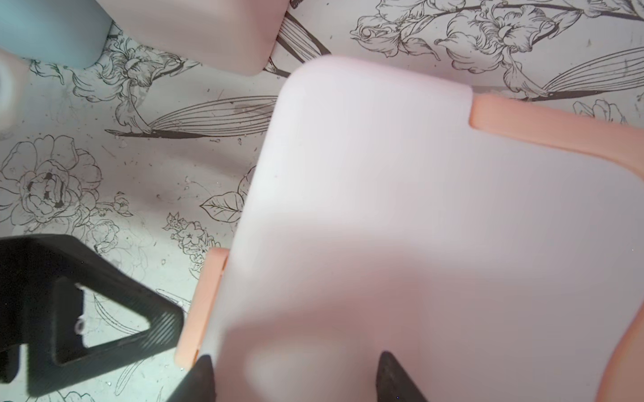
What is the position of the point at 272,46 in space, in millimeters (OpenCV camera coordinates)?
(-47, -134, 277)

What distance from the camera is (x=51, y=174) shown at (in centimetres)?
26.0

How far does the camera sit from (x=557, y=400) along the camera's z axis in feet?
0.329

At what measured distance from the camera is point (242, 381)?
0.321 feet

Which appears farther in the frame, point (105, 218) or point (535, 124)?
point (105, 218)

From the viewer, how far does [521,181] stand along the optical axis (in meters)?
0.109

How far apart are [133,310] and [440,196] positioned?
129mm

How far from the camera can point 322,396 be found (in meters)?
0.098

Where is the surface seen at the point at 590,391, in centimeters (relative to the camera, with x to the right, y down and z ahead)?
(8.2, 5.5, 10.1)

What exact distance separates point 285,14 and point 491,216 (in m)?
0.271

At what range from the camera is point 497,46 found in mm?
292

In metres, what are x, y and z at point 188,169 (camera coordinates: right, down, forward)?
(-0.122, -0.027, 0.265)

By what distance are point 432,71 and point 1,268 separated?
1.050ft

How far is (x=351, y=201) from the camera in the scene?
108 mm

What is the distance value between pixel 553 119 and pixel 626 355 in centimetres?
7.3

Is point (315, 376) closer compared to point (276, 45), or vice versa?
point (315, 376)

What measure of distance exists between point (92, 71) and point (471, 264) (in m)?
0.355

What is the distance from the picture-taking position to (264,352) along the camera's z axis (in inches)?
3.92

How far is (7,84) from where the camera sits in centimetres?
10.1

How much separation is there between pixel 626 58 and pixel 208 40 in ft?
1.192
